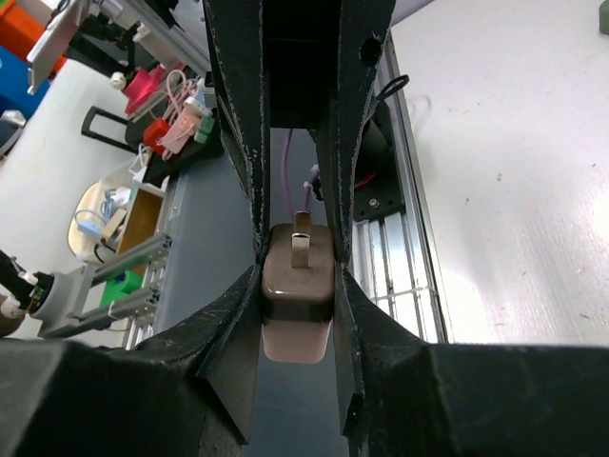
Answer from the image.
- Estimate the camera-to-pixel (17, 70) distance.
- 213.7 cm.
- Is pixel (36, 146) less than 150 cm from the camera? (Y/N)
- N.
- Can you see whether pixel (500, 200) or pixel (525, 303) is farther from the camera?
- Pixel (500, 200).
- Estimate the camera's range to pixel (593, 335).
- 29.6 cm.
